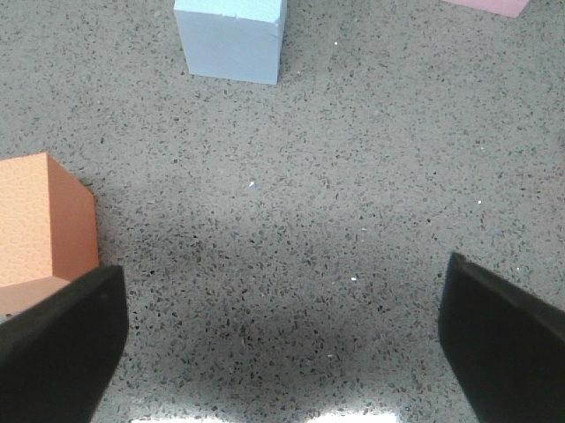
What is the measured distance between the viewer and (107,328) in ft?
0.29

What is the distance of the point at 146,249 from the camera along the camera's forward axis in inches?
9.98

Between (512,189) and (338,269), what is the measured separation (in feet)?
0.40

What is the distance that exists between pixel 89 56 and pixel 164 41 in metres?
0.05

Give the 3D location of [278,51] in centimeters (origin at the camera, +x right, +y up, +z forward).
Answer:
(-0.3, 8.6, 26.7)

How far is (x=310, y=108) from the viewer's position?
0.953ft

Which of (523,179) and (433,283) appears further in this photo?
(523,179)

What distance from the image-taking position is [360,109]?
29.1 cm

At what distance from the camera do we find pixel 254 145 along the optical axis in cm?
27.9

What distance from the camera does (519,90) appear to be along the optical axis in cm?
30.1

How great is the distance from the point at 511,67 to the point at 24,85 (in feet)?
1.09

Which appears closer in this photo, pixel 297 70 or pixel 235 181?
pixel 235 181

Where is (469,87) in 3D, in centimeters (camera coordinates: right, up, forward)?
(12.8, 7.2, 30.0)

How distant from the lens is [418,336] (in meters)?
0.24

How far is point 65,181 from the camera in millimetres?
223

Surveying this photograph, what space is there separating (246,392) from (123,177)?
0.476 ft

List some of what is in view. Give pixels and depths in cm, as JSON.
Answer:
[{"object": "orange cube", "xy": [39, 224], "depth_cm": 19.5}, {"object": "speckled grey tabletop", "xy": [353, 176], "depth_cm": 27.4}]

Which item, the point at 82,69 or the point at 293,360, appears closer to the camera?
the point at 293,360
